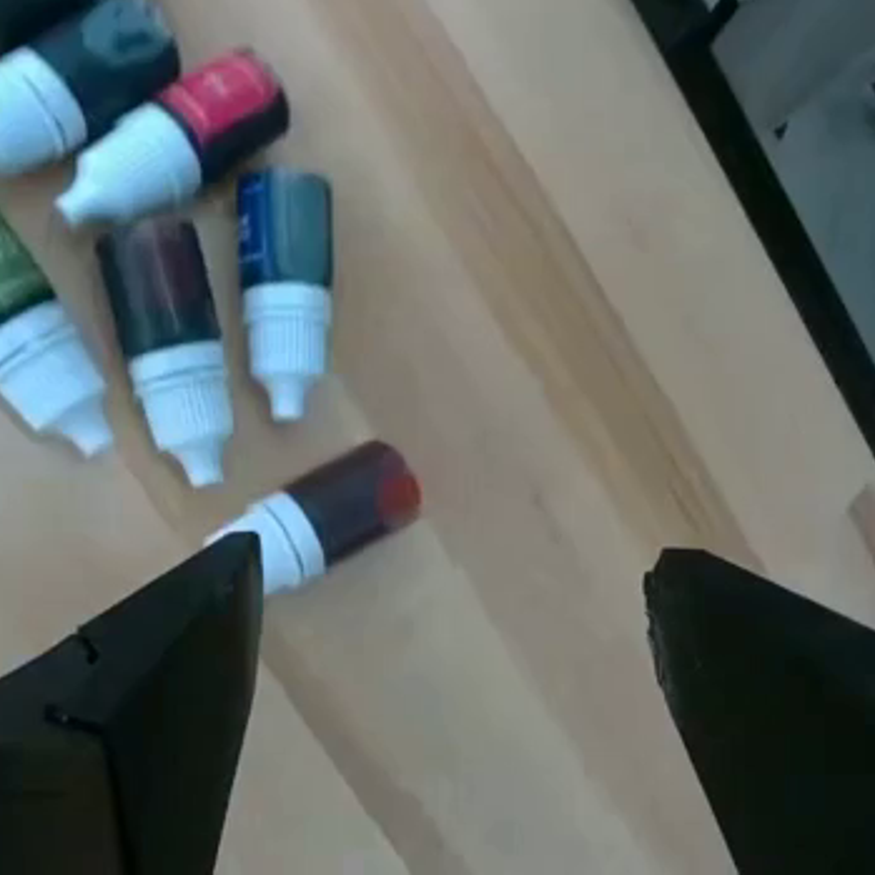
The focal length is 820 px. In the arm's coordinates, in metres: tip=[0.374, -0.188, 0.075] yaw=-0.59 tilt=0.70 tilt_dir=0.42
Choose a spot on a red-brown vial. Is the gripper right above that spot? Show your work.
Red-brown vial: pixel (329, 510)
Where the gripper would land: (317, 590)
Gap right in the picture: about -0.004 m
Gap up in the picture: about 0.014 m
Picture right, in the arm's axes = (cos(yaw), sin(yaw)) = (cos(-0.59), sin(-0.59)) = (0.831, -0.556)
Picture up, in the arm's axes = (-sin(yaw), cos(yaw)) = (0.556, 0.831)
Move = gap right * picture right + gap up * picture up = -0.004 * (0.831, -0.556) + 0.014 * (0.556, 0.831) = (0.004, 0.014) m
Goal = tip + move = (0.374, -0.188) + (0.004, 0.014) = (0.378, -0.174) m
Distance to move = sqrt(0.004^2 + 0.014^2) = 0.015 m
Lined up (within 0.02 m)? 0.015 < 0.02, so yes
